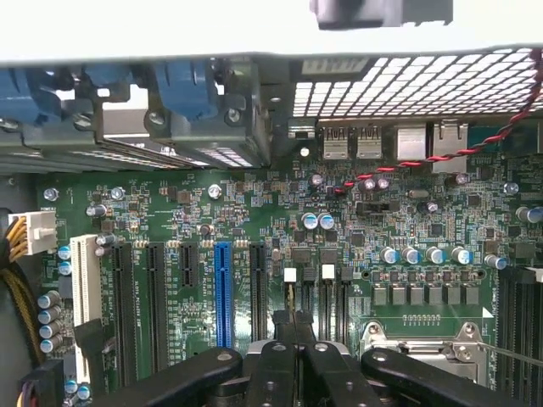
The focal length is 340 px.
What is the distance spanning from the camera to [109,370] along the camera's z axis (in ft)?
0.675

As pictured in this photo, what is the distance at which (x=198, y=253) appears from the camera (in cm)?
20.0

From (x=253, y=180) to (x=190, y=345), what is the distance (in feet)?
0.354

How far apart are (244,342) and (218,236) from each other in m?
0.066

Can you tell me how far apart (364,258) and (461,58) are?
128mm

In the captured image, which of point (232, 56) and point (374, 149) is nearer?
point (232, 56)

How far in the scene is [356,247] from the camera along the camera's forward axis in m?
0.196

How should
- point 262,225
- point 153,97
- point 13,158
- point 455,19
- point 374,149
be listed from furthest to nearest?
1. point 262,225
2. point 374,149
3. point 13,158
4. point 153,97
5. point 455,19

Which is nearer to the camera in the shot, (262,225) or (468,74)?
(468,74)

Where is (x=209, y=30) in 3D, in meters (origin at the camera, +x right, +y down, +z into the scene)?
(-0.008, -0.025, 0.046)

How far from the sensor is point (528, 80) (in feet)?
0.352

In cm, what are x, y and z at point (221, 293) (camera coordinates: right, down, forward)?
(-2.8, 5.0, 19.2)

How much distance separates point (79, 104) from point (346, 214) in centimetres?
14.7

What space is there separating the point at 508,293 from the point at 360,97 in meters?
0.154

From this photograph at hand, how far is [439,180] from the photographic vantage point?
0.192 meters

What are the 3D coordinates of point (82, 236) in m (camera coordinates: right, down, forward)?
(-0.111, 0.017, 0.196)

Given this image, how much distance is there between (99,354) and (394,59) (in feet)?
0.687

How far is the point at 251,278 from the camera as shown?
19.5 cm

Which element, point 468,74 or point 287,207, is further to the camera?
point 287,207

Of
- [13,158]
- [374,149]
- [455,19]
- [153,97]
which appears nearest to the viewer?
[455,19]

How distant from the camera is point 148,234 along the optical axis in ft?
0.658

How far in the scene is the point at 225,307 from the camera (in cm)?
19.4

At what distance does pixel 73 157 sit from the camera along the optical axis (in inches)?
4.58
